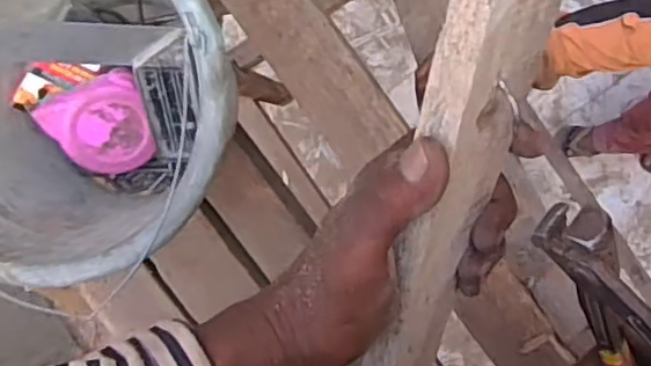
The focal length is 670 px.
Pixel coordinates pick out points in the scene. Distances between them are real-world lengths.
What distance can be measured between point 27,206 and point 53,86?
9.7cm

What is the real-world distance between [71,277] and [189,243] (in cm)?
16.0

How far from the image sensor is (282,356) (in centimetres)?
28.3

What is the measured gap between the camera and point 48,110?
0.55 meters

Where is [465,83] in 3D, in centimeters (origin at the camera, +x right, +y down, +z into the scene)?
(4.8, -3.4, 22.6)

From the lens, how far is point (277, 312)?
288 mm

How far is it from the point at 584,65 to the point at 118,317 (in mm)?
531

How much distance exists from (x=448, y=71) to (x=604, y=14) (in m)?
0.56

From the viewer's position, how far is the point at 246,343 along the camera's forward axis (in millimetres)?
284

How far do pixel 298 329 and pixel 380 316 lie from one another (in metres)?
0.04

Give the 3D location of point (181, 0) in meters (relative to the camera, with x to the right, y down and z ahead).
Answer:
(-0.085, -0.112, 0.440)

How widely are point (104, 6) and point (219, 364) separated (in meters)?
0.39

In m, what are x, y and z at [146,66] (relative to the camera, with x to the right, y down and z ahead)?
(-0.117, -0.079, 0.492)

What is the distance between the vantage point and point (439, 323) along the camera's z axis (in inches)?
13.31

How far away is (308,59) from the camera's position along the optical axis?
570 mm

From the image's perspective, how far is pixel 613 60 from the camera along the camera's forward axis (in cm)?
70.6

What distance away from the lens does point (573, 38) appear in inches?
27.17

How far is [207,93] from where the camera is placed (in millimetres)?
440
